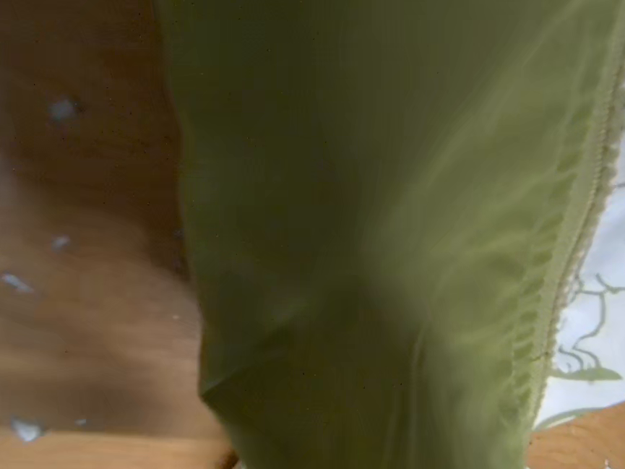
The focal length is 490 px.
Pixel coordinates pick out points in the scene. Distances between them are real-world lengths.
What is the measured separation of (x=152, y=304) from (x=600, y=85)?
0.283ft

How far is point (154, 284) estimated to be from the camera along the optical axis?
0.09 metres

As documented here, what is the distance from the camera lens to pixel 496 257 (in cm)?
9.4

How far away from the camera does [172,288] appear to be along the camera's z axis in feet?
0.30

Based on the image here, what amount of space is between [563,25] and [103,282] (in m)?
0.08

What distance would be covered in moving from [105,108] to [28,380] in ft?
0.17

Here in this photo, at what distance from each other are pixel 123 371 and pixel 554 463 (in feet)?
0.51

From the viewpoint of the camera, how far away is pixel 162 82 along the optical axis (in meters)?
0.07

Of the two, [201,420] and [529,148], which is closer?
[529,148]

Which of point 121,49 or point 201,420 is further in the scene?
point 201,420

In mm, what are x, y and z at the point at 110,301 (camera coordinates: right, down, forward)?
(-36, 12, 88)

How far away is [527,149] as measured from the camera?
0.277 feet

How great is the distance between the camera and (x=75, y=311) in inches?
3.44

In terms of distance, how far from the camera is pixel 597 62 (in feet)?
0.27

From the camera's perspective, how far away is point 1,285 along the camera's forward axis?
0.269 ft

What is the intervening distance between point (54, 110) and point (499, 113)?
0.07m

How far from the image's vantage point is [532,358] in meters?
0.11

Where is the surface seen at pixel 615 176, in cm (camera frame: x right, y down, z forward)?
(5.9, -1.0, 9.5)

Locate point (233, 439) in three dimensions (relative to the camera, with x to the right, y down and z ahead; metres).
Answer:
(-0.013, 0.032, 0.077)

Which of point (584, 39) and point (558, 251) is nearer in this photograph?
point (584, 39)

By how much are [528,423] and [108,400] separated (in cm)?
10.0
